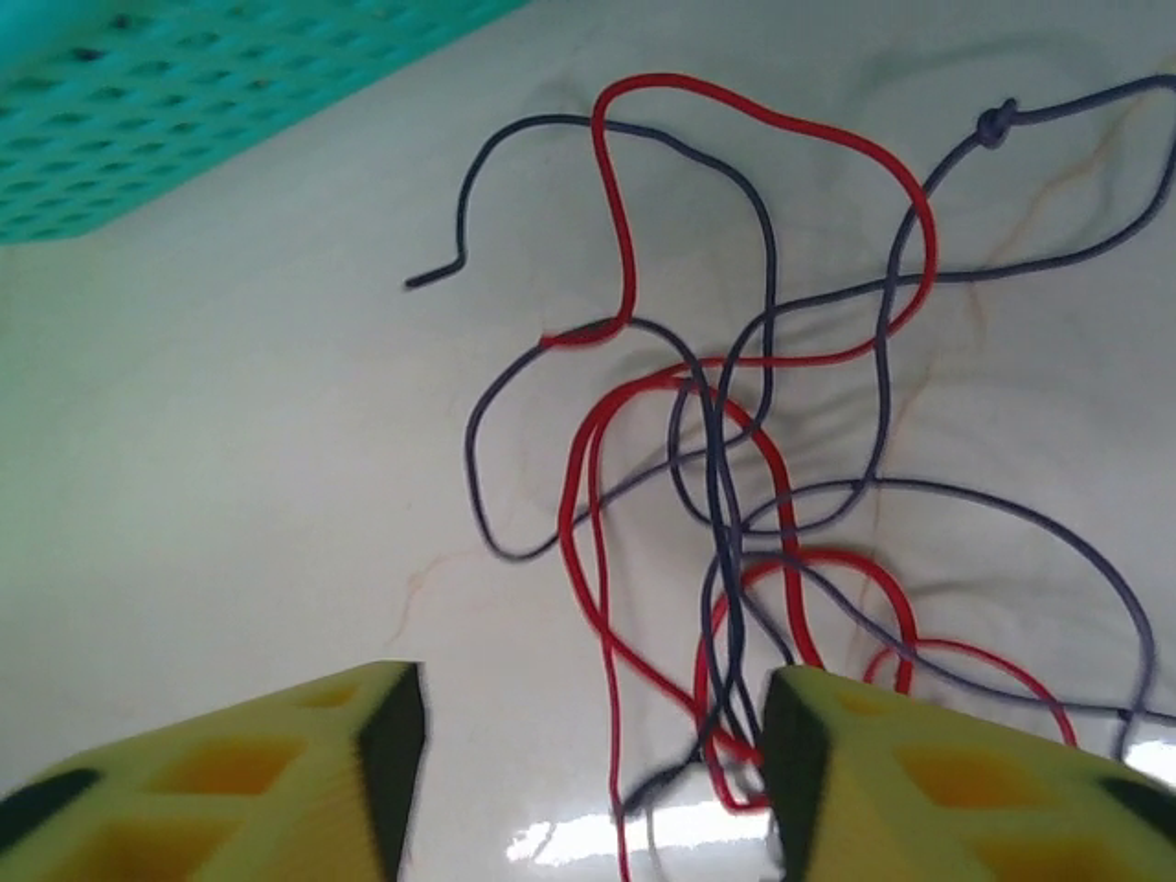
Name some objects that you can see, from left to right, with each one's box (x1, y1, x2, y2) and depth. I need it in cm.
teal plastic basket: [0, 0, 526, 243], 11.9 cm
dark blue cord: [406, 75, 1176, 810], 12.8 cm
red cord: [862, 638, 1079, 748], 13.5 cm

